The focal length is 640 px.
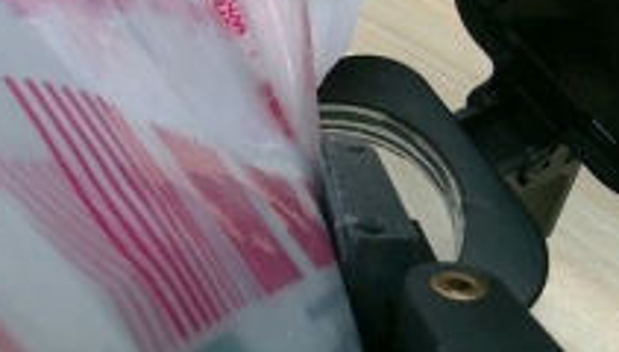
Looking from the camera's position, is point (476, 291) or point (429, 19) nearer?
point (476, 291)

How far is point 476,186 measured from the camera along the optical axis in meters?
0.136

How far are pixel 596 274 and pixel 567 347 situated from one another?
27 mm

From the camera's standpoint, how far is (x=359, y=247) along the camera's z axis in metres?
0.082

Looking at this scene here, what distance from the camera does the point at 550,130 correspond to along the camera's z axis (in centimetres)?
13.6

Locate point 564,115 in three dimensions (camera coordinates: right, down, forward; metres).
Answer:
(0.051, -0.012, 0.133)

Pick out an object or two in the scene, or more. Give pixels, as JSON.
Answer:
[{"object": "bag", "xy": [71, 57]}]

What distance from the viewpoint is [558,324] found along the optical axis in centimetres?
20.4

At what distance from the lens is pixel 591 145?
12.8 cm

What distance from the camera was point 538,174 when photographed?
0.464 ft

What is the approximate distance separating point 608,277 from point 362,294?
15.7 centimetres

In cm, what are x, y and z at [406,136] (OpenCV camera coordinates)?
(2.1, -0.9, 14.6)

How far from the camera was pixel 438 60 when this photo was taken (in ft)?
0.871

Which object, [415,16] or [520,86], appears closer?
[520,86]

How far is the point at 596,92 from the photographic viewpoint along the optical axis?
0.125 m

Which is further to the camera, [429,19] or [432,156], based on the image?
[429,19]

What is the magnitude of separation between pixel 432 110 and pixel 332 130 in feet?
0.075

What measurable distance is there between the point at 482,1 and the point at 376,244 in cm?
8.3
